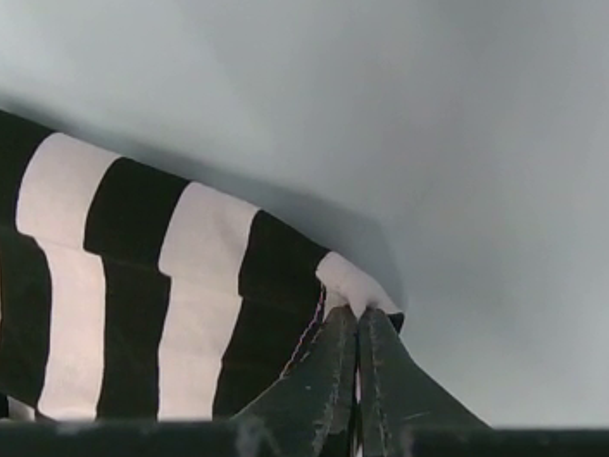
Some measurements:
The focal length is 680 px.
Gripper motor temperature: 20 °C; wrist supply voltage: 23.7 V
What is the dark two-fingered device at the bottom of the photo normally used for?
It is a gripper, normally used for grasping and holding things.
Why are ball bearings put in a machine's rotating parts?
They reduce friction so that the parts can turn smoothly with less wear.
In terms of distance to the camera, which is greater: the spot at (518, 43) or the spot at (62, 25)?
the spot at (62, 25)
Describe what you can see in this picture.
A piece of material with wide dark and pale stripes lies on a plain, light grey-blue surface. The dark tips of a gripper reach up from the bottom of the view and meet at one corner of the material. The rest of the surface in view looks empty.
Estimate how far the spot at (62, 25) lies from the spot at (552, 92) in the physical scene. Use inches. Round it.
5 inches
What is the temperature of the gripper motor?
The gripper motor temperature is 20 °C.
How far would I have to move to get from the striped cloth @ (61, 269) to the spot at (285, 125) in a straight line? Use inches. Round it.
4 inches
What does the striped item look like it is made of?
It looks like it is made of soft fabric.
